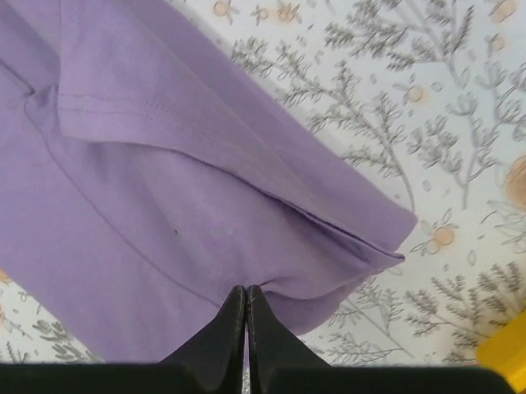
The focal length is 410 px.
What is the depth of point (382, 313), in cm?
28.3
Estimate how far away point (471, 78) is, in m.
0.25
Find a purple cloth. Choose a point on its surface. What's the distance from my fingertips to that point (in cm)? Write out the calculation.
Where the fingertips would meet: at (246, 294), depth ≈ 14.9 cm
Purple cloth: at (101, 153), depth ≈ 27.6 cm
Ahead = object depth − fingertip depth = 27.6 − 14.9 = 12.7 cm
Right of the fingertips ≈ -10.0 cm
Down from the fingertips ≈ -7.9 cm
Distance = √(ahead² + right² + down²) = √(12.7² + (-10.0)² + (-7.9)²) = 18.0 cm
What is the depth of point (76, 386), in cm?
3.3
